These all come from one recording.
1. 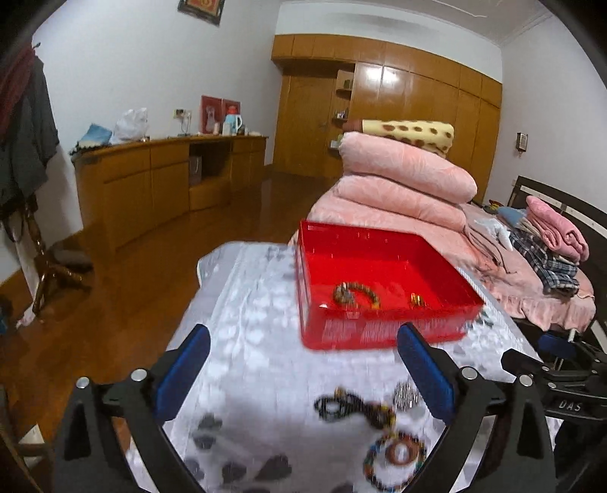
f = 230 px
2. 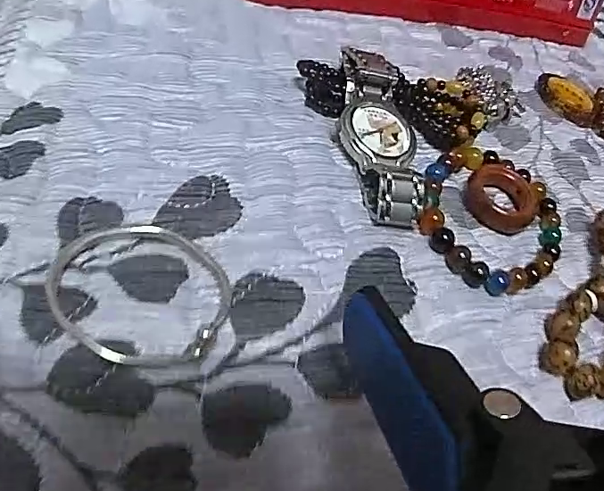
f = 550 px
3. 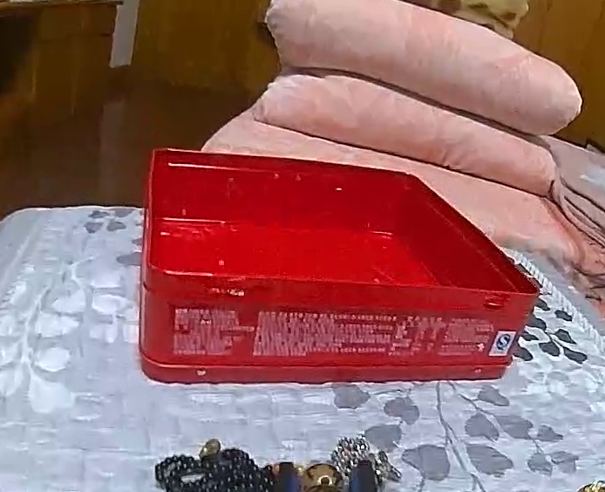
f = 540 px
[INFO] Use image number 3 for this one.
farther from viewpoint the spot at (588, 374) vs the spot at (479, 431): The spot at (588, 374)
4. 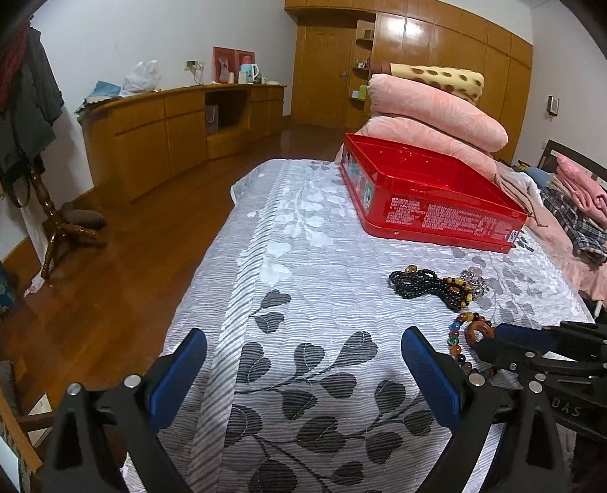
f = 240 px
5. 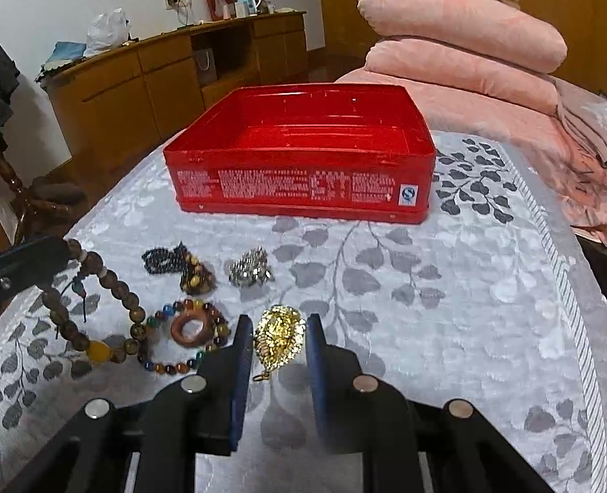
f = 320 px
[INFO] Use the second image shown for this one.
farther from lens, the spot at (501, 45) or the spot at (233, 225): The spot at (501, 45)
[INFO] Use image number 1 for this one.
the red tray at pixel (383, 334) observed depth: 236 mm
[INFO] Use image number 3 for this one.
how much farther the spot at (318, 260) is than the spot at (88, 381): 189 mm
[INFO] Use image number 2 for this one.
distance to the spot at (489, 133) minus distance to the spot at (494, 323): 62 mm
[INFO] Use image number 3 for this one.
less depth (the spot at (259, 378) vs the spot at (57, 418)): The spot at (57, 418)
